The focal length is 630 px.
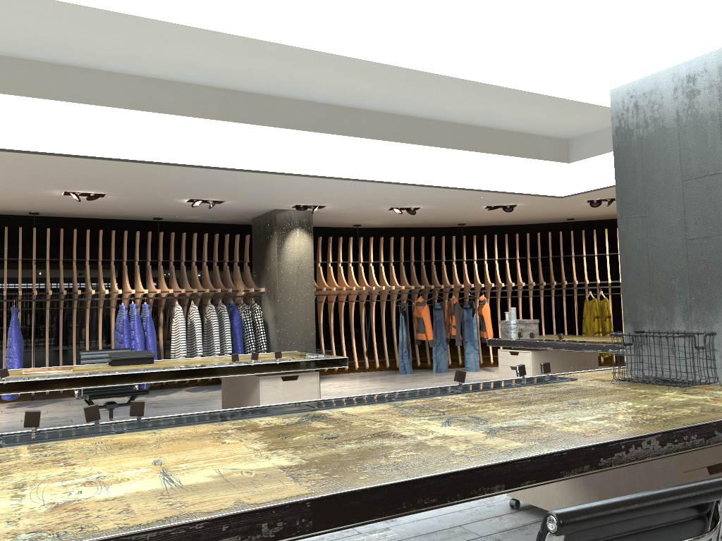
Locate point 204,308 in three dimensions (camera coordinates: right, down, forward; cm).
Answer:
(-262, 82, 1048)

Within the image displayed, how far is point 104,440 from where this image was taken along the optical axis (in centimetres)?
229

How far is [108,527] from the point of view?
1356 mm

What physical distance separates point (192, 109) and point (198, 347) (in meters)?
5.60

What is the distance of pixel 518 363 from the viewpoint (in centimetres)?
748

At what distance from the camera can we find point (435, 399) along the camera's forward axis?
3.05m

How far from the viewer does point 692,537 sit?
1.14 meters

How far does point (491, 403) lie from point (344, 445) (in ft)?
3.34

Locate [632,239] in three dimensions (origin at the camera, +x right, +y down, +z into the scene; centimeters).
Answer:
(165, -13, 381)

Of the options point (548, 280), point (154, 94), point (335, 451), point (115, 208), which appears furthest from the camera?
point (548, 280)

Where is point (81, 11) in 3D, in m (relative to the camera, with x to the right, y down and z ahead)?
(-1.44, -1.28, 3.23)

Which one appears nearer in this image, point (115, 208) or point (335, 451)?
point (335, 451)

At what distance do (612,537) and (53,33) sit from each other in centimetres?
363

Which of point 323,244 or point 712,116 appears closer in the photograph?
point 712,116

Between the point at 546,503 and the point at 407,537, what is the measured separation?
81cm

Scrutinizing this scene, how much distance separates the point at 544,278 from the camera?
2285 cm

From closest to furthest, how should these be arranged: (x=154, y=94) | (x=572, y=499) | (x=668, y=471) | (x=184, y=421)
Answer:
(x=184, y=421) → (x=668, y=471) → (x=572, y=499) → (x=154, y=94)

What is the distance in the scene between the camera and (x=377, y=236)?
597 inches

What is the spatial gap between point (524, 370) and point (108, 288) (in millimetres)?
14516

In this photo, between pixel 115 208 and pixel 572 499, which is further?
pixel 115 208

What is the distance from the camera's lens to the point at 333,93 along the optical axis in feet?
15.0

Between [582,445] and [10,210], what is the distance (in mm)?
9409

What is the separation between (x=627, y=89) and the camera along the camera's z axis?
12.6ft
